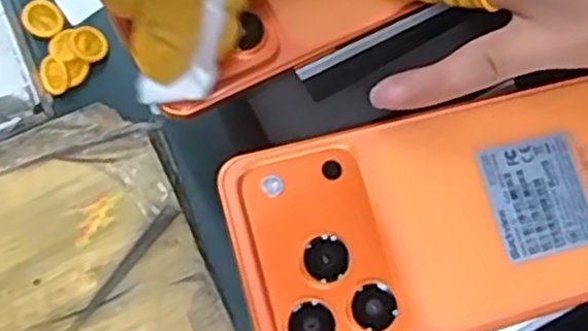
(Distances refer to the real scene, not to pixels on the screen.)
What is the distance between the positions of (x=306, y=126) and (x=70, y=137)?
0.17 meters

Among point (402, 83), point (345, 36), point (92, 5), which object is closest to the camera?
point (402, 83)

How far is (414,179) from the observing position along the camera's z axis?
0.787ft

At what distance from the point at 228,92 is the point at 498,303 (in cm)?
11.3

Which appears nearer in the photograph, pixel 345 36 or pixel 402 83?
pixel 402 83

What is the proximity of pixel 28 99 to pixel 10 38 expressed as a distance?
3.6 cm

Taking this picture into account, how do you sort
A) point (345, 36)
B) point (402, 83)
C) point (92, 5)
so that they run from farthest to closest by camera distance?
point (92, 5), point (345, 36), point (402, 83)

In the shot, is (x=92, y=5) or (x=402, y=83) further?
(x=92, y=5)

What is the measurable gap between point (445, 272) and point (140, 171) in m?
0.19

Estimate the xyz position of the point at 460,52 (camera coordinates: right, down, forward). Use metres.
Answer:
(0.053, -0.036, 0.226)

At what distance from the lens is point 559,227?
241 mm

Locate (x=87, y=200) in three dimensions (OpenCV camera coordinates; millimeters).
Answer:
(-105, 18, 373)

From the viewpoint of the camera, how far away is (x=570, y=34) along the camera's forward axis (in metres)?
0.22

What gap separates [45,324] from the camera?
36.6 centimetres

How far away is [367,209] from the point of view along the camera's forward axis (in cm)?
23.4

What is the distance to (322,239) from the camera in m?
0.23

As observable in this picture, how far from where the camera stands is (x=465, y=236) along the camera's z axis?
23.6 cm

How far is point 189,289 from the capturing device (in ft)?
1.19

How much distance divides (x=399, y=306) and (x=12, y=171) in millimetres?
238

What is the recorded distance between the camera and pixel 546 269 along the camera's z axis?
0.24 metres

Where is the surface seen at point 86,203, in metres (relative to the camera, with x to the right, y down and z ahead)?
(-0.106, 0.019, 0.373)

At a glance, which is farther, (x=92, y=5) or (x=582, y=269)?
(x=92, y=5)
